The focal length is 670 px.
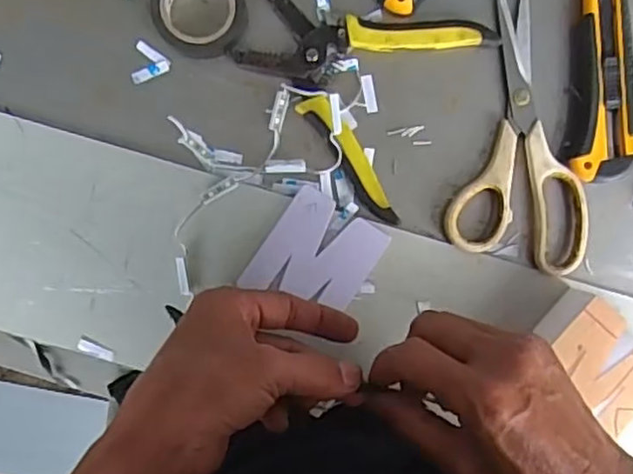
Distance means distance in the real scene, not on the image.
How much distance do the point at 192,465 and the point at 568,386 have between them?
0.19 metres

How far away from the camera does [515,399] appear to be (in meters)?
0.31

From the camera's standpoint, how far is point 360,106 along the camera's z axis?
45.3 cm

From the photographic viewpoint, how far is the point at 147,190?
44.5 centimetres

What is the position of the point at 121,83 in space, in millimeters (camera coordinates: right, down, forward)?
(-129, -102, 448)

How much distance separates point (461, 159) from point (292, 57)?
132 millimetres

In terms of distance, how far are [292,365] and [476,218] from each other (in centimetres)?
18.9

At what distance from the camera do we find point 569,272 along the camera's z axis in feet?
1.47

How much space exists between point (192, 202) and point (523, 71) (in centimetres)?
23.8

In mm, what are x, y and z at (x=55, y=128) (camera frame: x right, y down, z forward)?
(-172, -72, 447)

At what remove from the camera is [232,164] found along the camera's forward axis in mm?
449

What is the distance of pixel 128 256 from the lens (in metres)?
0.45

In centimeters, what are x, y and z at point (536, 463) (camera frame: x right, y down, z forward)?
(10.1, 10.4, 30.9)

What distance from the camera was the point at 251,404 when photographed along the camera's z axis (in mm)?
317

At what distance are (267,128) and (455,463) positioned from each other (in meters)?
0.24

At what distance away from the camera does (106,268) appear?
0.45 metres

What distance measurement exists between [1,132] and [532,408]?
1.198 ft

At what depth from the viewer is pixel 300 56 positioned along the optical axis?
0.44m
